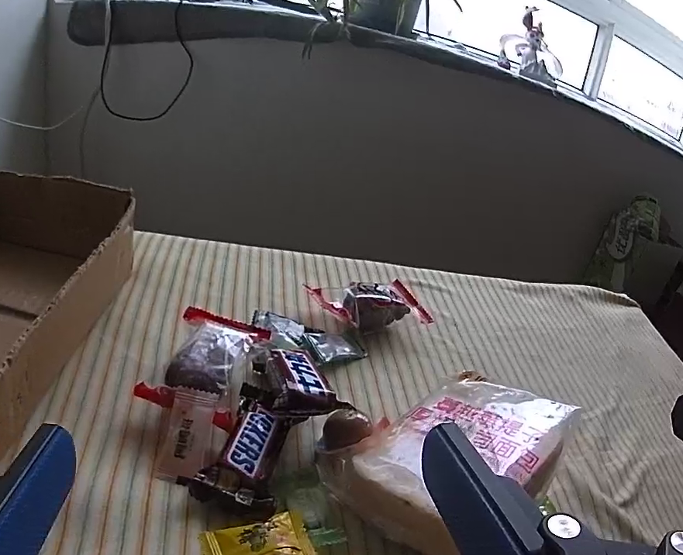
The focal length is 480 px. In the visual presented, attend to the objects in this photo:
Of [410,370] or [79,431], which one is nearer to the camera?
[79,431]

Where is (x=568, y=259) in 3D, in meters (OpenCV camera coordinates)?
(0.498, -0.043, 0.956)

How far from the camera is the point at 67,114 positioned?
25.43 inches

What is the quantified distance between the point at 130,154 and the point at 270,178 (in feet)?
0.763

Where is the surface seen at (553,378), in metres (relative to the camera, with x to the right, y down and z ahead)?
(0.178, 0.079, 0.360)

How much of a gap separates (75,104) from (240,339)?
610 millimetres

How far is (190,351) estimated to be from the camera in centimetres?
24.1

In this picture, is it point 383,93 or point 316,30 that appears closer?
point 316,30

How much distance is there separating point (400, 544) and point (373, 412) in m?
0.091

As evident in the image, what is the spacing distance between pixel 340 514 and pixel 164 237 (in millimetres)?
275

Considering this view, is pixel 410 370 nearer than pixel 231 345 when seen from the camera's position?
No

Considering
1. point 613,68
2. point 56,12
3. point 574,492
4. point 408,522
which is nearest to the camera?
point 408,522

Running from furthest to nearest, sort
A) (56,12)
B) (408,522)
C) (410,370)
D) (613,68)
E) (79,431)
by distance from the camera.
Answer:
1. (613,68)
2. (56,12)
3. (410,370)
4. (79,431)
5. (408,522)

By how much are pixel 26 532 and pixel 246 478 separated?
14.5cm

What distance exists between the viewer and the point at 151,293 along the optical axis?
12.70 inches

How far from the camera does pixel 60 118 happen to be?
0.648 meters

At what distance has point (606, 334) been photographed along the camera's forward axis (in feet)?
1.443

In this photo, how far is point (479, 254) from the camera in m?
0.907

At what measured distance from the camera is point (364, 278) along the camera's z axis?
41.3 centimetres

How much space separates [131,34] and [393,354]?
0.614 meters

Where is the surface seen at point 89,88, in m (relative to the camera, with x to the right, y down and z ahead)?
(-0.382, -0.305, 0.633)

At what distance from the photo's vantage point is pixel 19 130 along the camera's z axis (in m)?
0.558

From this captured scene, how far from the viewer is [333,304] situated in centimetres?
35.5
